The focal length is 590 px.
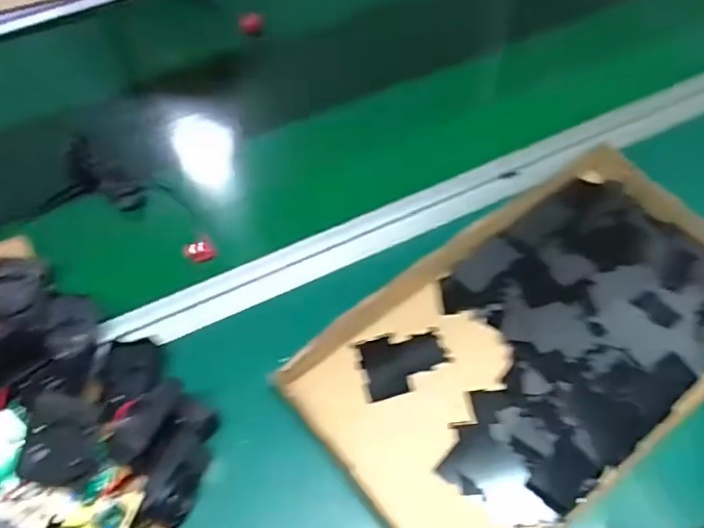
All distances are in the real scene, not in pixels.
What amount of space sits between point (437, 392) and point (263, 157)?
1.300 ft

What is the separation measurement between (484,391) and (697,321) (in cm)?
17.1

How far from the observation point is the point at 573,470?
37.0 centimetres

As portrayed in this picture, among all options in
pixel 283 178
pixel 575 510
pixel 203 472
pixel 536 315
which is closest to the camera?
pixel 575 510

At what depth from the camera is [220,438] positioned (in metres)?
0.417

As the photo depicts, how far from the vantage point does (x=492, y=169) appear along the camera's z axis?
0.560 metres

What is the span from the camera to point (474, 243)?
49.0 cm

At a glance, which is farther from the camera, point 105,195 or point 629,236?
point 105,195

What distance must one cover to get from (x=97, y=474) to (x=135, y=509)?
0.054 m

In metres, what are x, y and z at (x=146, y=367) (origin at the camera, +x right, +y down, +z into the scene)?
(-0.153, 0.080, 0.437)

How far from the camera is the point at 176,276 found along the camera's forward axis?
587 mm

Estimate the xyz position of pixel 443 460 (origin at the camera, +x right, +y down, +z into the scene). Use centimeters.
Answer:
(6.4, 13.9, 39.2)

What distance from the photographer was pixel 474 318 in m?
0.453

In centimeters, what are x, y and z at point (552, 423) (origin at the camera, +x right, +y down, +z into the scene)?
(14.0, 11.2, 39.1)

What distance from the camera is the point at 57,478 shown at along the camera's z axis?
0.360 metres

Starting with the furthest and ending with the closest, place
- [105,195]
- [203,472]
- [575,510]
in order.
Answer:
[105,195] > [203,472] > [575,510]

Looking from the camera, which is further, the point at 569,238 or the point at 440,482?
the point at 569,238

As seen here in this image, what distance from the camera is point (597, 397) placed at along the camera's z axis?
0.405 m

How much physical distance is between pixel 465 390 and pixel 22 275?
36.3cm

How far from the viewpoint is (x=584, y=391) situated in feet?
1.332

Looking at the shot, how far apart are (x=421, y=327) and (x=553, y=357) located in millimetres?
101

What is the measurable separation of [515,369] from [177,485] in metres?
0.248

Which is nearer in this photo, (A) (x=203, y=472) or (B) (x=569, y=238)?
(A) (x=203, y=472)
